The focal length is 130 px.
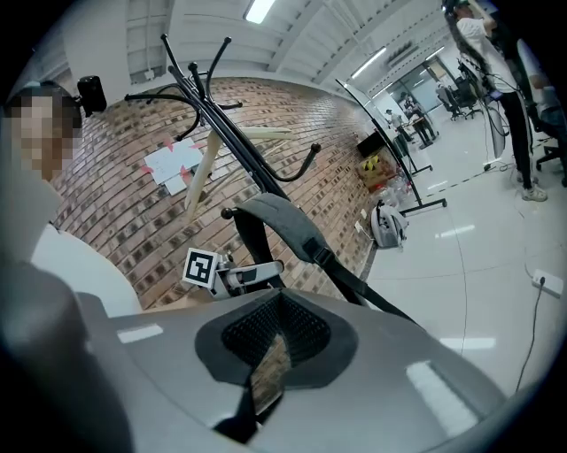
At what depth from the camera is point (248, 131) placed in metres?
0.345

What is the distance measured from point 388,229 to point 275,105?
5.370 feet

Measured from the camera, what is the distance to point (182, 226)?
1.761ft

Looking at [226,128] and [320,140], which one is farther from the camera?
[320,140]

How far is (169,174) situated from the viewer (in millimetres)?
541

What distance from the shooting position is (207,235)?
58.5cm

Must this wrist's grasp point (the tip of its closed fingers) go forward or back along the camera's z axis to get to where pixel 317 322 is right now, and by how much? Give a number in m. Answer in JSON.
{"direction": "back", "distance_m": 0.038}

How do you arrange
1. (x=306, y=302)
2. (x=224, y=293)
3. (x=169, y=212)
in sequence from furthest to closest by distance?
(x=169, y=212)
(x=224, y=293)
(x=306, y=302)

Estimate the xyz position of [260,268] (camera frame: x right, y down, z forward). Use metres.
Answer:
(-0.047, 0.085, 0.252)

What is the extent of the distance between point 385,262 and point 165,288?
1617 mm

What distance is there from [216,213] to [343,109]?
318.6 cm

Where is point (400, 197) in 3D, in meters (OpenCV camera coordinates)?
(1.451, -0.338, 1.338)

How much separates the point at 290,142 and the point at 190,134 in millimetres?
741

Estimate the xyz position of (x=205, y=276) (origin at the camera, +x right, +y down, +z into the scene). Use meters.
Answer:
(-0.137, 0.091, 0.207)

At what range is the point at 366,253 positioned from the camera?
1.174 metres

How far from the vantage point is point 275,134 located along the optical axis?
0.395 meters

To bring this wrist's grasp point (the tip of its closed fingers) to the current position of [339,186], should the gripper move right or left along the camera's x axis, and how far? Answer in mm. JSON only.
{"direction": "right", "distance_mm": 539}

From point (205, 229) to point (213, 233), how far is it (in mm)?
46

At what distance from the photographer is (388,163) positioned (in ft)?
3.856

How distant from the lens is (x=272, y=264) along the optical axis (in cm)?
26.1

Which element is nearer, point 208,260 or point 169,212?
point 208,260

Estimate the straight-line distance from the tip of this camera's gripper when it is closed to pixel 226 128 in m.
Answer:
0.365

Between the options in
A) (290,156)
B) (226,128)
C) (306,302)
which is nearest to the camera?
(306,302)

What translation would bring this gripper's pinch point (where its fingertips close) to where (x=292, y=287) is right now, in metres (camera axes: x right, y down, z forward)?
(0.057, 0.308, 0.626)

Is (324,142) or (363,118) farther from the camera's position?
(363,118)

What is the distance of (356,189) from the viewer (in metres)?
1.359

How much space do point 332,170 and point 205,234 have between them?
3.934 feet
